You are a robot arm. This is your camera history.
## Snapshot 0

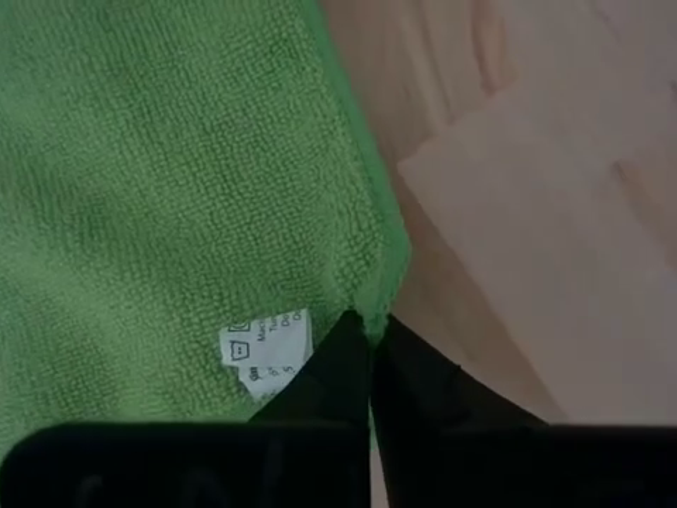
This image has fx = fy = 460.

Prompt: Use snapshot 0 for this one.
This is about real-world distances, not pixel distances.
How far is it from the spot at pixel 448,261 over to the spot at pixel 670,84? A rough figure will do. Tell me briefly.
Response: 8 centimetres or so.

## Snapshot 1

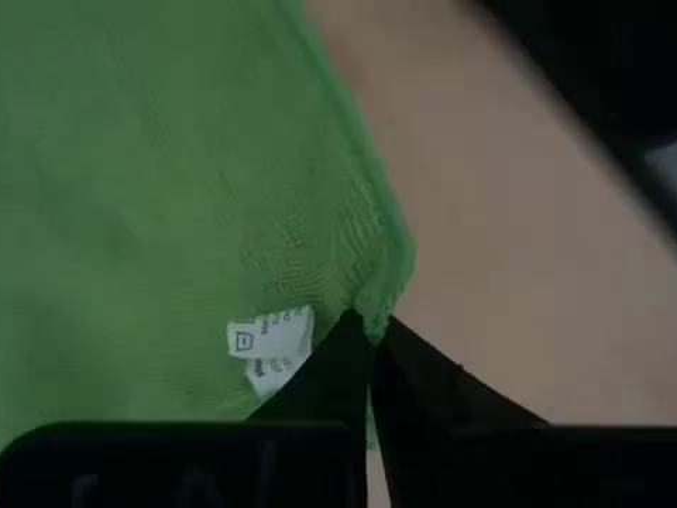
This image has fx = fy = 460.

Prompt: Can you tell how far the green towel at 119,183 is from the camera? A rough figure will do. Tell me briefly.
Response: Around 13 centimetres.

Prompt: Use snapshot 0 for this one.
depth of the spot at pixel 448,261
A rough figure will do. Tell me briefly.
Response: About 13 centimetres from the camera.

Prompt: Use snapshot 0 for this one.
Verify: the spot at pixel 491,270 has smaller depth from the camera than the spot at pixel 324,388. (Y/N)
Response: N.

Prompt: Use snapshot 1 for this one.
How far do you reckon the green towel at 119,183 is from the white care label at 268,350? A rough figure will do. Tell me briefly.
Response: Close to 6 centimetres.

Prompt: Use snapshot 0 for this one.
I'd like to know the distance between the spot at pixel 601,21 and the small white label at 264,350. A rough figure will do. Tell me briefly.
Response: About 13 centimetres.

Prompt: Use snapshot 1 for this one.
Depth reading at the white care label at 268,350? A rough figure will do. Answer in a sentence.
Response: It's 12 centimetres away.

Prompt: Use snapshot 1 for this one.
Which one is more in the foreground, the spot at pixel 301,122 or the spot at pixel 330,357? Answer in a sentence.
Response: The spot at pixel 330,357 is the nearer one.

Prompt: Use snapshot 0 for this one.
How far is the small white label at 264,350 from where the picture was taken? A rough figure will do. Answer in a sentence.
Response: That's 12 centimetres.

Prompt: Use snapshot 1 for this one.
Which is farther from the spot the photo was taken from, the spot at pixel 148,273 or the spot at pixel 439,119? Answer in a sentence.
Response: The spot at pixel 439,119 sits farther back.

